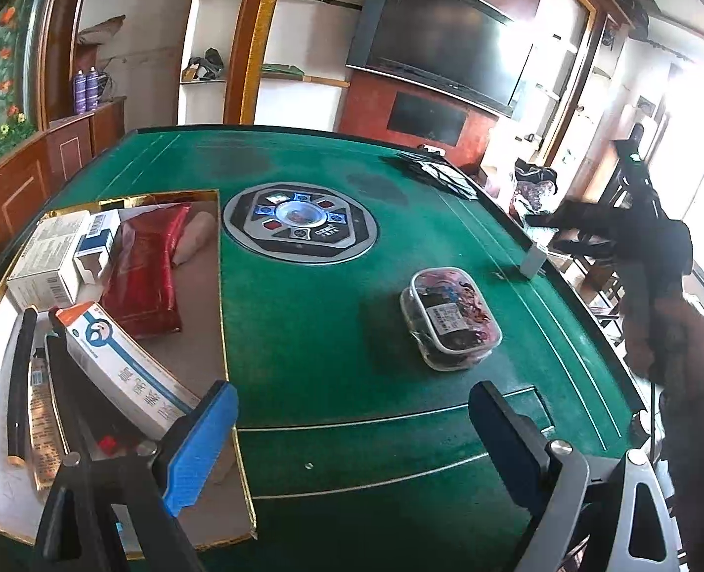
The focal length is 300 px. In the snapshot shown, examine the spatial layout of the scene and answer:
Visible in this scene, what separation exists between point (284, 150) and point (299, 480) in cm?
55.5

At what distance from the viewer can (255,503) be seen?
0.14 m

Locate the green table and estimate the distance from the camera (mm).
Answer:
(331,287), 286 mm

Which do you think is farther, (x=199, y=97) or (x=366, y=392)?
(x=199, y=97)

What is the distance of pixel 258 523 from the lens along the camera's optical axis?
12.7 centimetres

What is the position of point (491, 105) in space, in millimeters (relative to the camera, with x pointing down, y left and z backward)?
(-1169, -883, -1552)

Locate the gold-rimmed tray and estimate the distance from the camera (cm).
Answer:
[221, 272], 26.6 cm

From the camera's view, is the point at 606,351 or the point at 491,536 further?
the point at 606,351

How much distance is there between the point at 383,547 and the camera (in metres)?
0.13

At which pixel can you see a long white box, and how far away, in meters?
(123, 361), 0.139 meters

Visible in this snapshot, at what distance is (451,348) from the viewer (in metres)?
0.23

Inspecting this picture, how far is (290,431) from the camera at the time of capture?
177 mm

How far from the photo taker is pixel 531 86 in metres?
1.48

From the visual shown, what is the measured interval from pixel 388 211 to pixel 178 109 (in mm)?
1385

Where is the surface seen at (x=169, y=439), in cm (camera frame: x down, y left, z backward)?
(4.4, 5.3, -6.9)

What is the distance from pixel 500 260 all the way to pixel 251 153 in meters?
0.46

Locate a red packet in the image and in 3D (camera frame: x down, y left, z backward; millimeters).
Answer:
(151, 272), at (-12, 156, -200)

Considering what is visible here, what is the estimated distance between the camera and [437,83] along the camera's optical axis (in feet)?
4.63

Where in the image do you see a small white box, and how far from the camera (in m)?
[534,262], 0.381 m

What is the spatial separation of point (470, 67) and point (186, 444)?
1999 mm

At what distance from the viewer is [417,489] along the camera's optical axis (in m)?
0.16

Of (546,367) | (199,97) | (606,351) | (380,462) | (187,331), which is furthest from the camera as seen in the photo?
(199,97)
